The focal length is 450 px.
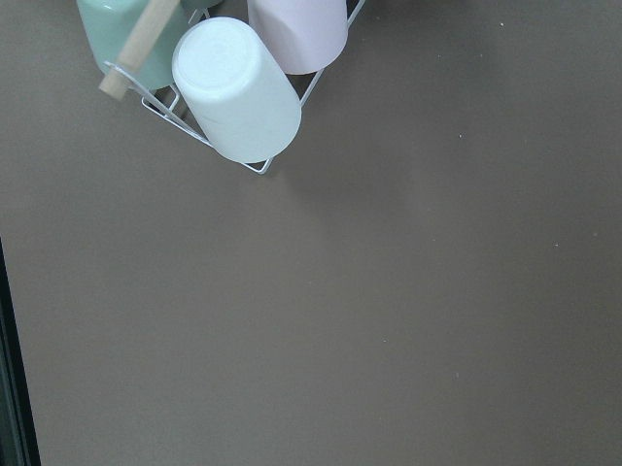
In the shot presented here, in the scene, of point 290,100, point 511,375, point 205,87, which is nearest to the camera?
point 205,87

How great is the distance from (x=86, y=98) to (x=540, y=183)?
434mm

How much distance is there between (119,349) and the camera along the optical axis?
43.2cm

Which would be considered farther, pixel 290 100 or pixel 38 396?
pixel 38 396

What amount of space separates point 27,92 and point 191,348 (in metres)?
0.294

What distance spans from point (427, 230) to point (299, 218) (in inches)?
4.68

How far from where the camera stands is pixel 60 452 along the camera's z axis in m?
0.435

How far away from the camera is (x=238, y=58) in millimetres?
264

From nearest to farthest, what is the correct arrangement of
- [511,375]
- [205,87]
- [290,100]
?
[205,87] → [290,100] → [511,375]

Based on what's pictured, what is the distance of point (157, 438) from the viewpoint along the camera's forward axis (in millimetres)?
431

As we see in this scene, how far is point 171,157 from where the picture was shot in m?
0.430

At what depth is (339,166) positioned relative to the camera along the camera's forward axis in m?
0.423

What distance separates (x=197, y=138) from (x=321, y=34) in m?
0.166

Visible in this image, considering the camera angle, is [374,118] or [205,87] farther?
[374,118]

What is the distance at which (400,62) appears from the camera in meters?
0.420

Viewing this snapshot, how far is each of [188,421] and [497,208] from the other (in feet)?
1.156

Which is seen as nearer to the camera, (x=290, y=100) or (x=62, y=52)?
(x=290, y=100)

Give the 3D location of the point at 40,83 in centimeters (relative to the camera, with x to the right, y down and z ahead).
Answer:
(-26.2, -14.8, 43.5)

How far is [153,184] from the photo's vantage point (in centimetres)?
43.0

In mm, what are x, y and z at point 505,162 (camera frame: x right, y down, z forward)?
(179, -67, 416)

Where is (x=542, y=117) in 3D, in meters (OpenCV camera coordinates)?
(0.212, -0.108, 0.415)

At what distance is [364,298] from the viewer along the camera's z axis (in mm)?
422

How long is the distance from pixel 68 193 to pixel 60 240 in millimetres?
46
